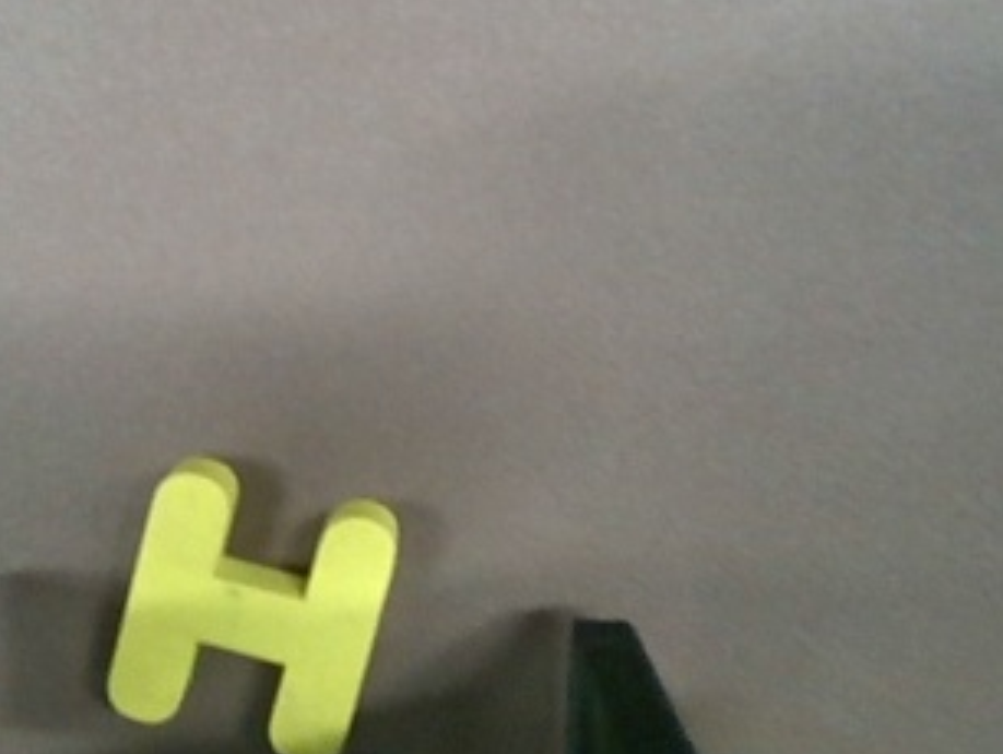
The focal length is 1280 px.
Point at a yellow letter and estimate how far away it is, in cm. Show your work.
Location: (198, 598)
Edge pixels: (131, 579), (372, 643)
Span in pixels = √((372 − 131)² + (643 − 579)²) = 249 px
True span ≈ 2.9 cm
Distance from the camera = focal length × true span ÷ span in pixels = 1280 × 2.9 ÷ 249 = 14.9 cm
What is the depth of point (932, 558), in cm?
15.3
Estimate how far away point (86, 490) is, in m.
0.157
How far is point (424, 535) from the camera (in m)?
0.155
